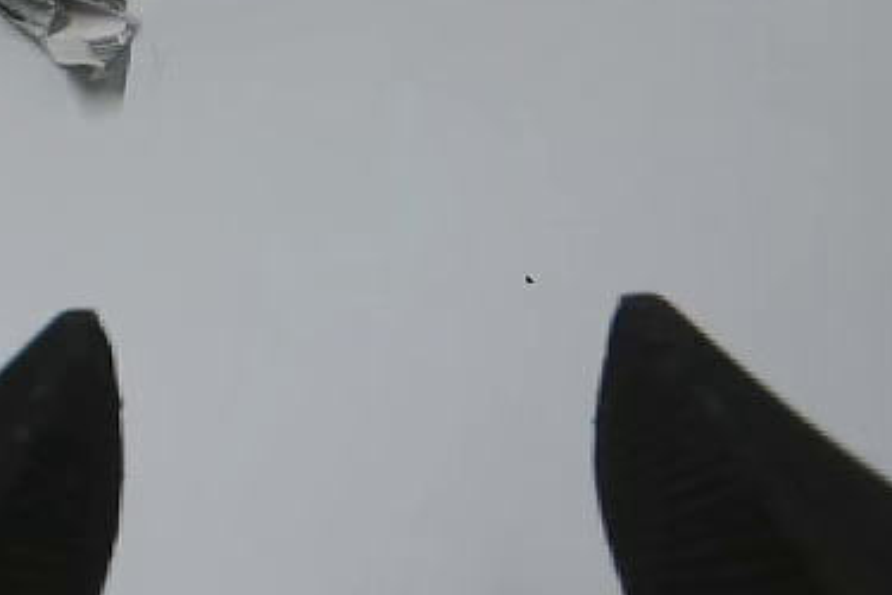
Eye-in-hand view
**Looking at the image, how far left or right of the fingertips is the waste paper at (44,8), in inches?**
4.5 in left

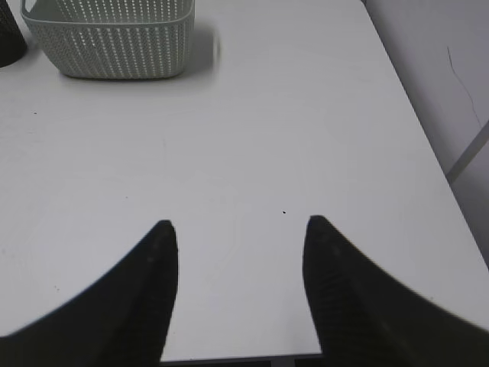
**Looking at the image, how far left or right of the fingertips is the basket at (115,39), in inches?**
5.5 in left

